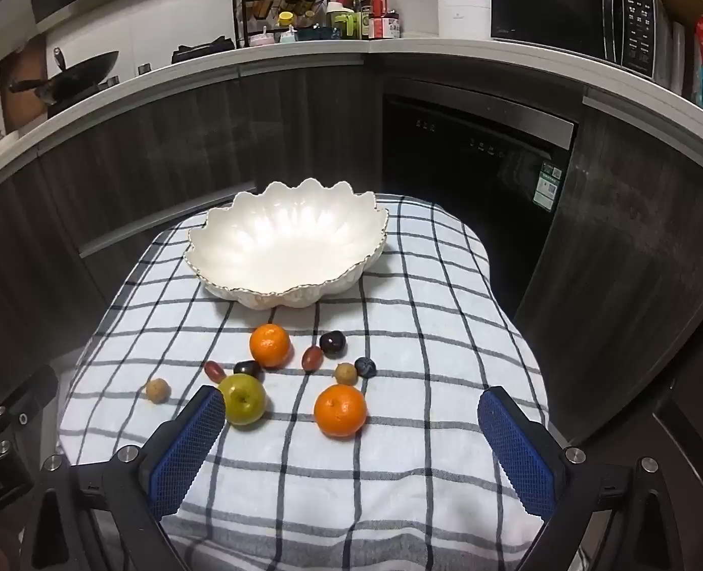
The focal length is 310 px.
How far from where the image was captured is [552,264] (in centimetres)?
50.8

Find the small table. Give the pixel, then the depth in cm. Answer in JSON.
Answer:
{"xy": [448, 301], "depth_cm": 37.4}

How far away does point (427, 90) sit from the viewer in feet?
2.064

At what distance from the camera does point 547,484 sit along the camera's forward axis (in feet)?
0.179

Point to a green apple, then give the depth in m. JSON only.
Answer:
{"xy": [244, 398], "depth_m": 0.246}

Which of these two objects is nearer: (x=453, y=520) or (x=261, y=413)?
(x=453, y=520)

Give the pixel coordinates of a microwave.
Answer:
(574, 17)

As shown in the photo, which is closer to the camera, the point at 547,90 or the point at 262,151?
the point at 547,90

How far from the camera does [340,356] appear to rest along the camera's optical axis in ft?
1.061

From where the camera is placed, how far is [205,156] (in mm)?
713

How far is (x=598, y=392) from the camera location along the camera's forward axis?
0.447 metres

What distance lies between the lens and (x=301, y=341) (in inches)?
13.48

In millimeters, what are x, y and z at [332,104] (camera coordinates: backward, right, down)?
(-789, -56, -520)

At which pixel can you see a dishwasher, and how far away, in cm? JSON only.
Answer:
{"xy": [474, 160], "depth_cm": 60.3}

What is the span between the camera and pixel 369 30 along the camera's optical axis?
74.6 centimetres

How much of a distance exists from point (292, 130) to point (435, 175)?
41.0cm

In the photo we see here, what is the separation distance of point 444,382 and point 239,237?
373 millimetres

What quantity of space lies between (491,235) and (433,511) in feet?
1.955

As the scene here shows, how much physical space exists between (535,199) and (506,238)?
0.427 feet

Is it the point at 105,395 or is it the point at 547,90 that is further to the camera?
the point at 547,90

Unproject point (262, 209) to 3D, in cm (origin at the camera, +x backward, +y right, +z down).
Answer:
(-50.1, -15.0, -12.9)

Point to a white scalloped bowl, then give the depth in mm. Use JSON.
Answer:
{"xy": [286, 246], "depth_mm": 475}
